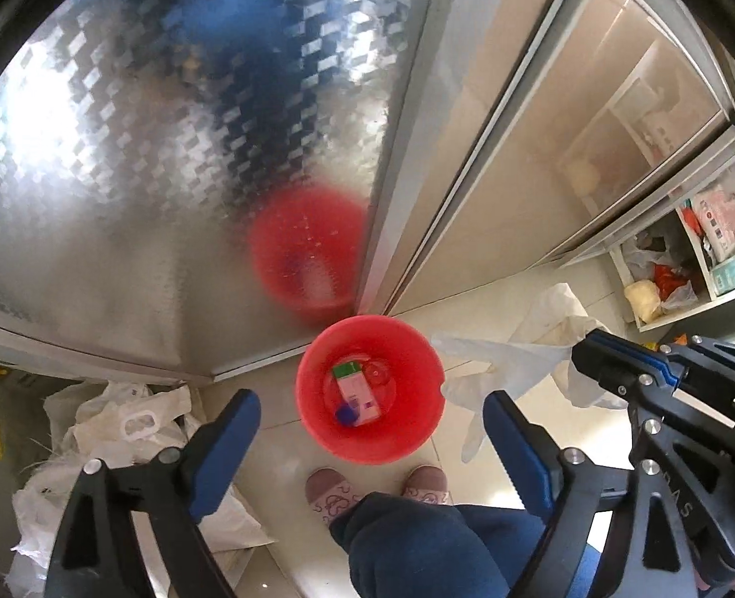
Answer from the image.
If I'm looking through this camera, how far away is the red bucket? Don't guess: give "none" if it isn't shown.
around 0.508 metres
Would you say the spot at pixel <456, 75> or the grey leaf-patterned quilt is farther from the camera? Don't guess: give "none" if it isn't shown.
none
